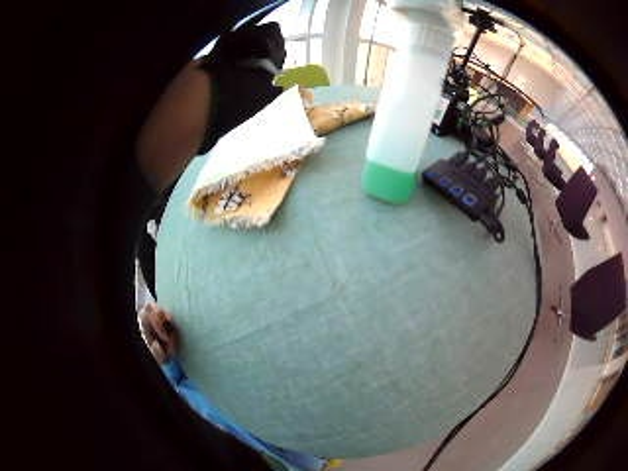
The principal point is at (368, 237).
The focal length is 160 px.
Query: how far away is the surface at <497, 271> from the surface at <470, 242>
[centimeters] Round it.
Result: 5
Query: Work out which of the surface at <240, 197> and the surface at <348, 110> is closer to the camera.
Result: surface at <240, 197>
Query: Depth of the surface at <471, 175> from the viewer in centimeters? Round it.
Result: 16
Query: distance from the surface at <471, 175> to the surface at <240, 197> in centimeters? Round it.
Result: 29
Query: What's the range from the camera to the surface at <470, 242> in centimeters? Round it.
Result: 16
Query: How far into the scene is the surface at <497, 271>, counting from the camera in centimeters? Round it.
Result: 15
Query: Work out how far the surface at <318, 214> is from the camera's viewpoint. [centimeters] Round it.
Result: 17
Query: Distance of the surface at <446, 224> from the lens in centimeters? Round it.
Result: 17
